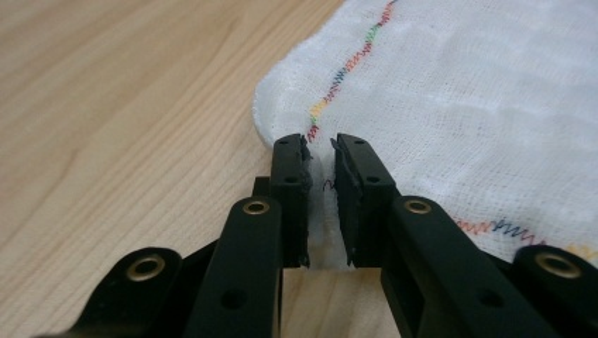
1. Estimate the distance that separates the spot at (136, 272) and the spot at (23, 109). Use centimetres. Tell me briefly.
Straight line: 14.8 cm.
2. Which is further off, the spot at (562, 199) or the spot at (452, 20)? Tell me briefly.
Probably the spot at (452, 20).
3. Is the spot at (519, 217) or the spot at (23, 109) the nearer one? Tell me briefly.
The nearer one is the spot at (519, 217).
